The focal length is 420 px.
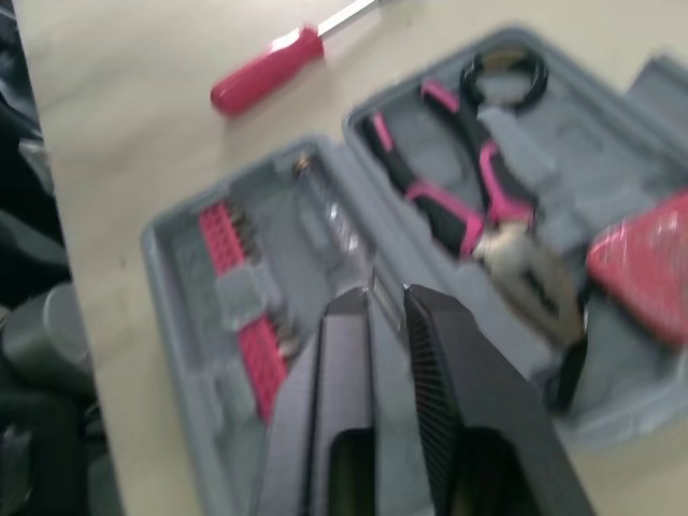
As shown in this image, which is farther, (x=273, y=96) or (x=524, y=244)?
(x=273, y=96)

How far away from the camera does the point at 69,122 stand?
1.136 ft

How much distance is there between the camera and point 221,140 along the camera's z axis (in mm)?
289

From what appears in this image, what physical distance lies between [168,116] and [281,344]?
219 mm

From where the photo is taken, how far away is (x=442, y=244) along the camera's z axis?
195 mm

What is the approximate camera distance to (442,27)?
11.33 inches

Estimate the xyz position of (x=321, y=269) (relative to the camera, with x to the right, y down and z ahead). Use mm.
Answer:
(-11, 5, 209)

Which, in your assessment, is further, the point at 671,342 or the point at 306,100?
the point at 306,100

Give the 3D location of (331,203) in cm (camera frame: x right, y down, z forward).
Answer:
(-0.7, -2.9, 22.2)

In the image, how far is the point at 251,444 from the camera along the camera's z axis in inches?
6.97

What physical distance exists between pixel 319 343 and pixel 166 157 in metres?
0.27

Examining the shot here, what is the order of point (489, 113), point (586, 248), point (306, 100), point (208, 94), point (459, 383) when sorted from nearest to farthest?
point (459, 383), point (586, 248), point (489, 113), point (306, 100), point (208, 94)

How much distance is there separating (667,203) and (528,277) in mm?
64

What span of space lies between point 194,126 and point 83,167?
0.301ft

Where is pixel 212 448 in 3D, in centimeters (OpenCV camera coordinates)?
(-5.5, 7.9, 17.6)

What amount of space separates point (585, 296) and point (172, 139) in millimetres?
278

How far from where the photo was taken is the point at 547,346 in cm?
16.3

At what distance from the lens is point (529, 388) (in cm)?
6.5

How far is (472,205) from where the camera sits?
203 mm

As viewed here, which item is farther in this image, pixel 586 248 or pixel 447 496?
pixel 586 248

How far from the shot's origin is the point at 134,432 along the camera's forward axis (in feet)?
0.68

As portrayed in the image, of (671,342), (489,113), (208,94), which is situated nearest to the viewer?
(671,342)
